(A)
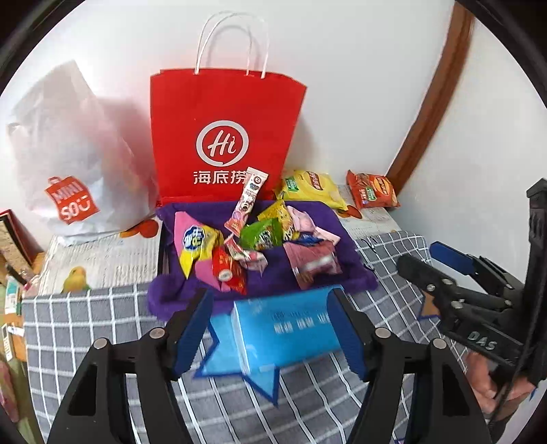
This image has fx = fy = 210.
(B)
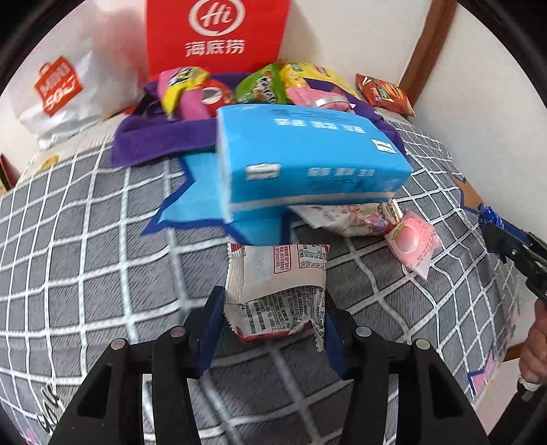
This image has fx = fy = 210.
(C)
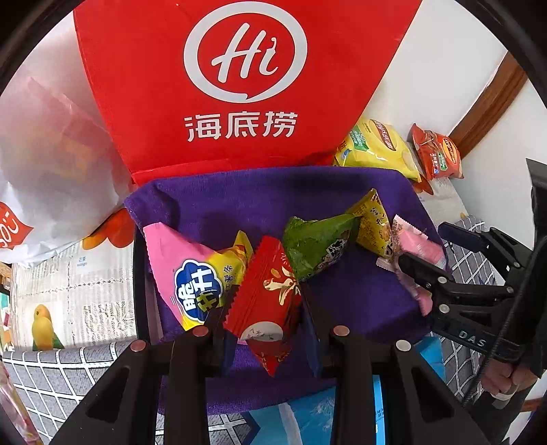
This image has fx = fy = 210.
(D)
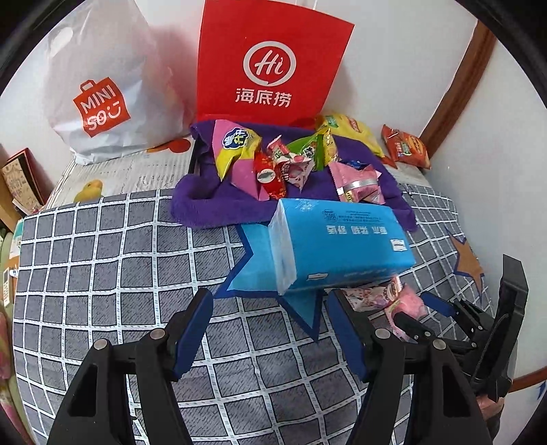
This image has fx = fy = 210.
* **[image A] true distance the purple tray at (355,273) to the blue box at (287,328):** 0.18 meters
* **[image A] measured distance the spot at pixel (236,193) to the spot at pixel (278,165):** 0.09 meters
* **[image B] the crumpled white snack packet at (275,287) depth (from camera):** 0.10 meters
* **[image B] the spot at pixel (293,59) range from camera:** 0.34 meters
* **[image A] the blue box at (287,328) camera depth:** 0.22 meters
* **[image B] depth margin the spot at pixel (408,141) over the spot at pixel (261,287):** 0.20 meters
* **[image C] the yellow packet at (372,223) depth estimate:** 0.19 meters
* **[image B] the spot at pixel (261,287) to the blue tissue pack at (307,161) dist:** 0.08 meters
